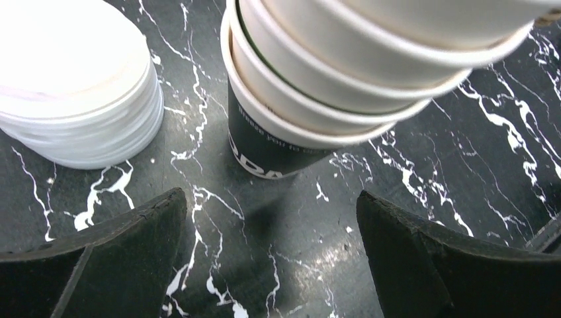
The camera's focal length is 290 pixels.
distance from the surface at (x=465, y=32) to the surface at (x=198, y=279) is roughly 183mm
The camera is separated from the surface at (x=372, y=128) by 111mm.
Looking through the camera, the surface at (x=357, y=65) is about 70mm away.
The estimated depth of the surface at (x=114, y=34) from the camera is 154mm.
The range from the camera to the surface at (x=147, y=245) is 105mm.
From the surface at (x=24, y=93) to the surface at (x=114, y=34) it is 53mm.
Ranking the surface at (x=24, y=93) and the surface at (x=198, y=279) by depth, the farther comes out as the surface at (x=198, y=279).
